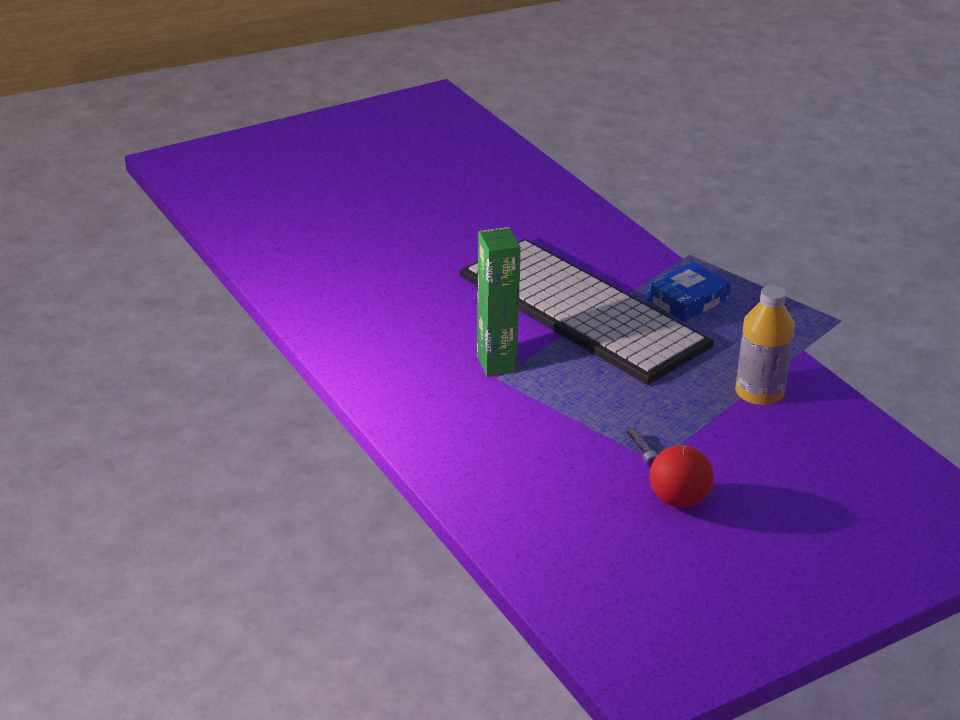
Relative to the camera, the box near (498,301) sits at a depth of 6.6 ft.
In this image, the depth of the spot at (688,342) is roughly 7.0 ft.
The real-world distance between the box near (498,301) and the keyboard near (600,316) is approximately 0.7 ft.
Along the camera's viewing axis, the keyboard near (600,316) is 7.1 ft out.
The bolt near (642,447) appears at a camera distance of 6.4 ft.
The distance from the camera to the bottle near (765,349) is 6.5 ft.
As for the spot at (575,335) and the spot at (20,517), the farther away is the spot at (20,517).
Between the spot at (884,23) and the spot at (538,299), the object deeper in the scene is the spot at (884,23).
